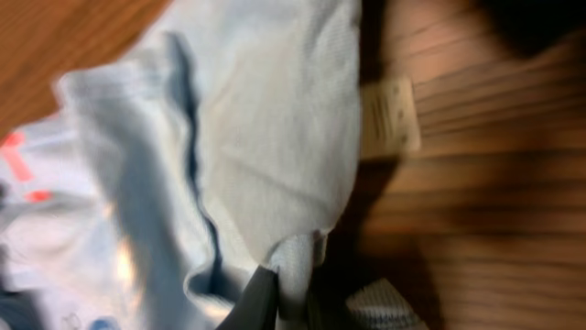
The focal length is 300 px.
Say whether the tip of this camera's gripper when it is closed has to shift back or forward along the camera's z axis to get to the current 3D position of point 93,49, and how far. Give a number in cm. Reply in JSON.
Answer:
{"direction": "forward", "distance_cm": 7.7}

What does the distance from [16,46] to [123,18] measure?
4.43 inches

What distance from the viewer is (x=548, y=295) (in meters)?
0.10

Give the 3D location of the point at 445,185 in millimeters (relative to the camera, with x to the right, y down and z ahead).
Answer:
(55, 8, 104)

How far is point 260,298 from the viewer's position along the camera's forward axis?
0.07 metres

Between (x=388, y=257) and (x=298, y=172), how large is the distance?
51mm

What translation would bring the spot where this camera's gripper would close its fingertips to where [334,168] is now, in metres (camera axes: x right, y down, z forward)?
(0.015, -0.033, 0.004)

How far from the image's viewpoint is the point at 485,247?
3.99 inches

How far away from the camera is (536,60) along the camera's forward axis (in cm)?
8.8

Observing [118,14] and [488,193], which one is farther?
[118,14]

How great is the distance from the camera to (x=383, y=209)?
0.376 feet

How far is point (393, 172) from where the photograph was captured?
0.11 meters

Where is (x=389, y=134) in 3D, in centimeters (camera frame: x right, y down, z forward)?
(3.7, -1.1, 10.9)

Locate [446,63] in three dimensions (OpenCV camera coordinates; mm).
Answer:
(52, -33, 98)

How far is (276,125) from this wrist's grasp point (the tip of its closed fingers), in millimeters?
49

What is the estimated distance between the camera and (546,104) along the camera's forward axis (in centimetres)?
8.9

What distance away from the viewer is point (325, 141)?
0.10 meters

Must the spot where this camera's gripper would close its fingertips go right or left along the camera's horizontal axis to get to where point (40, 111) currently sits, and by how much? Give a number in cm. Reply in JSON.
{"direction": "left", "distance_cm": 17.4}

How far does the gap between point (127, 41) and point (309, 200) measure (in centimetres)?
13.6

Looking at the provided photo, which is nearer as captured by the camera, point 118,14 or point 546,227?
point 546,227

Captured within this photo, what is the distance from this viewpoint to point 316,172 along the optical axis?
0.10 m

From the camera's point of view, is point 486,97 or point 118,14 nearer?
point 486,97

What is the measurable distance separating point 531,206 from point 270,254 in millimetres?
84

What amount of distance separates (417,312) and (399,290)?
0.01m
